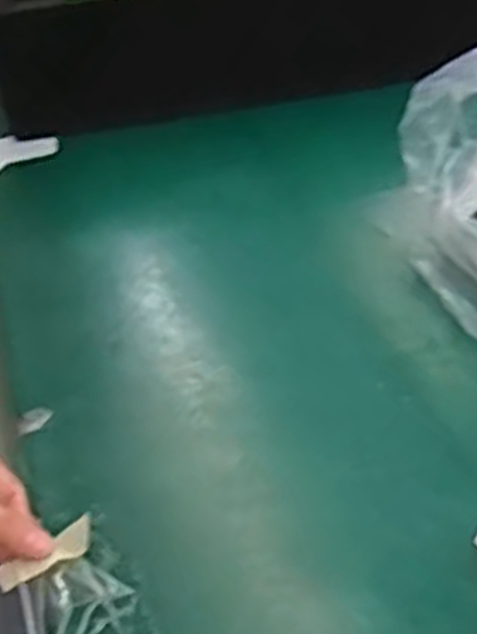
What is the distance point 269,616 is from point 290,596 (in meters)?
0.02

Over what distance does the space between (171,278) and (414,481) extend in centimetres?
25.8

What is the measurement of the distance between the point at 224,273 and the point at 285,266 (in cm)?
4.5

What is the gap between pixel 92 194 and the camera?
79.3 centimetres

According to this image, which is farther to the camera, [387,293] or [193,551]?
[387,293]

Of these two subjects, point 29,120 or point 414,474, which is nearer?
point 414,474

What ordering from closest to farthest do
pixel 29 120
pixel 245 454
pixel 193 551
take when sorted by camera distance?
pixel 193 551 → pixel 245 454 → pixel 29 120

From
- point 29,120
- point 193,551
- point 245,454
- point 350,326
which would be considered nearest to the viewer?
point 193,551

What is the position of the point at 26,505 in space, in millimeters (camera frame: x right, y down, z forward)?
(-124, 112, 547)

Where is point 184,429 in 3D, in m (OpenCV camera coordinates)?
(-0.033, 0.071, 0.580)

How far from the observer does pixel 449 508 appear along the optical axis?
0.50 m

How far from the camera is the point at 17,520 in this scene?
0.52 m

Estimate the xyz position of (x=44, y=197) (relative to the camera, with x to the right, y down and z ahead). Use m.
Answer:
(-0.160, -0.097, 0.806)

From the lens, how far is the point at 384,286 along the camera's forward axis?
65.6cm

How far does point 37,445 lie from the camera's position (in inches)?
23.00

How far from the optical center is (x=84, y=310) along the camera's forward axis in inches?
27.00

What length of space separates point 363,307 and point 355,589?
0.23m

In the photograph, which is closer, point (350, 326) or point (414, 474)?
point (414, 474)

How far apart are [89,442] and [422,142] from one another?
12.46 inches

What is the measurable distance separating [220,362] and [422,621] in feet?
0.78

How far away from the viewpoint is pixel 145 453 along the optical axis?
569mm

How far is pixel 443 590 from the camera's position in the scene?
464 mm

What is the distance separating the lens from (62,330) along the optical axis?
67.2cm
